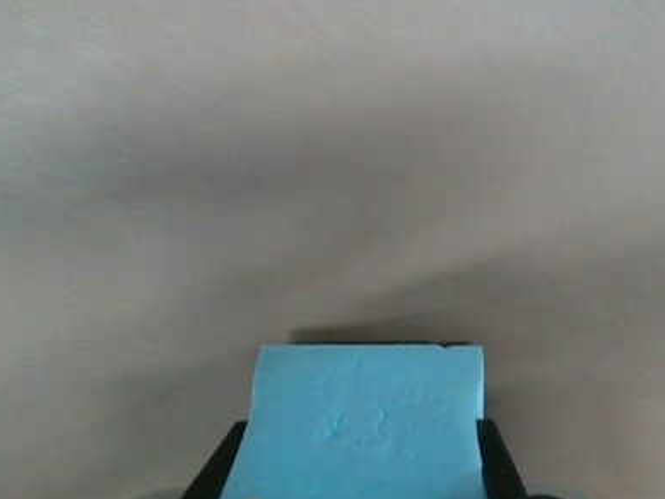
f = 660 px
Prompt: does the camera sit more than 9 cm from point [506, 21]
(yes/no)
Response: Yes

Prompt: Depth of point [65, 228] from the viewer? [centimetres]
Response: 18 cm or so.

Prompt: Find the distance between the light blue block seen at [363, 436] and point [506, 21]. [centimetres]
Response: It comes to 10 cm.

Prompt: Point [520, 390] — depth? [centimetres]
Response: Somewhere near 18 cm.

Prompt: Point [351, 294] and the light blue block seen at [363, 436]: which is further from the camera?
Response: Point [351, 294] is deeper.

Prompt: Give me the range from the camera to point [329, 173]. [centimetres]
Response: Looks like 17 cm.

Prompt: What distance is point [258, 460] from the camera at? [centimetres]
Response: Around 15 cm.

